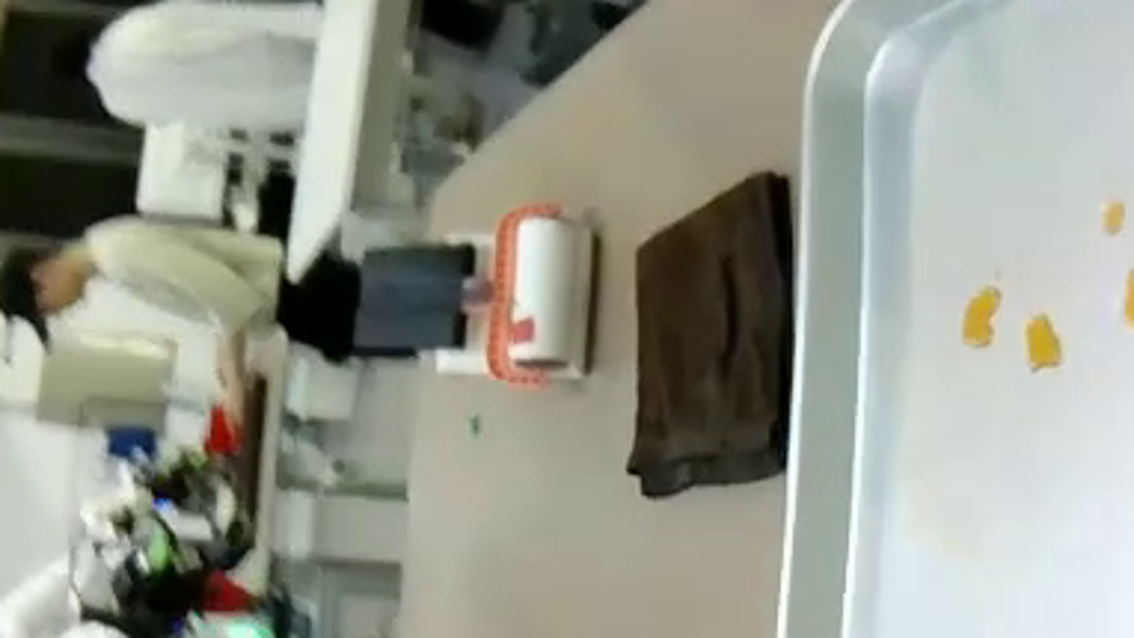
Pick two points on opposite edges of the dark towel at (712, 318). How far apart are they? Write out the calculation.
Real size ≈ 16.6 cm
Endpoints: (706, 484), (718, 197)
Size in pixels = √((718 - 706)² + (484 - 197)²) = 287 px
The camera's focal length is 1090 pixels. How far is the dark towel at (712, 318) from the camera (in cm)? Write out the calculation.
Depth = focal length · real size / size in pixels = 1090 · 16.6 / 287 = 63.0 cm
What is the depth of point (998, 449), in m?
0.401
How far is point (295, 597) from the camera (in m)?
2.536
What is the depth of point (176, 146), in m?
4.478
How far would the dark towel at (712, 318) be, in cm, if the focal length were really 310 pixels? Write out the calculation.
Depth = focal length · real size / size in pixels = 310 · 16.6 / 287 = 17.9 cm
